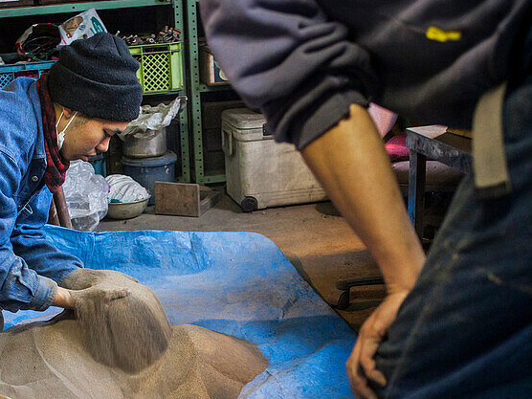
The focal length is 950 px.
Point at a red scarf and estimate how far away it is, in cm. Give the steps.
Location: (51, 139)
Edges: (42, 75), (57, 189)
Apparent span = √((57 − 42)² + (189 − 75)²) = 115 px
Physical span ≈ 35.6 cm
Depth = focal length × physical span / apparent span = 950 × 35.6 / 115 = 294.1 cm
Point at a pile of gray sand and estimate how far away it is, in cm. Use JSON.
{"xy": [108, 374], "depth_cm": 282.6}
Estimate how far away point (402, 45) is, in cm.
150.0
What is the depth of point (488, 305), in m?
1.446
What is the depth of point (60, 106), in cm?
286.3
